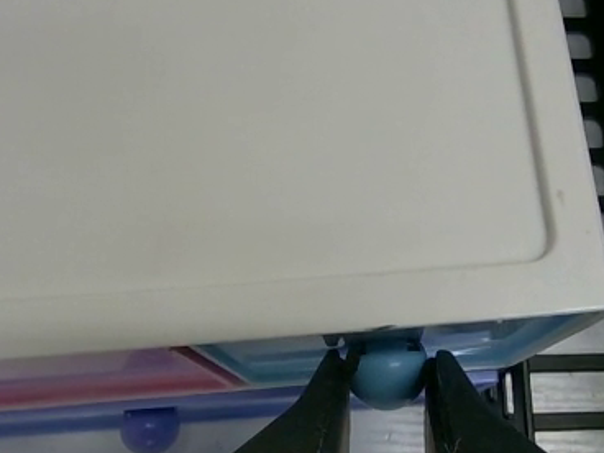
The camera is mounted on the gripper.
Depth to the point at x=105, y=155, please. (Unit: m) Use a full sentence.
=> Along the camera's viewing axis, the point at x=105, y=155 is 0.126 m out.
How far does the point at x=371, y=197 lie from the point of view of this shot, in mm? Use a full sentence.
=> The camera sees the point at x=371, y=197 at a depth of 116 mm.
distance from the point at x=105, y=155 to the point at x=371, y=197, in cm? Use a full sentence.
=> As the crow flies, the point at x=105, y=155 to the point at x=371, y=197 is 5.0 cm.
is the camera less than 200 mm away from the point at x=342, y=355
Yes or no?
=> Yes
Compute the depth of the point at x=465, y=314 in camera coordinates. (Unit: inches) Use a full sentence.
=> The estimated depth of the point at x=465, y=314 from the camera is 4.2 in.
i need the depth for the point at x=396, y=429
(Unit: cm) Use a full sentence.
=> The camera is separated from the point at x=396, y=429 by 24.9 cm.
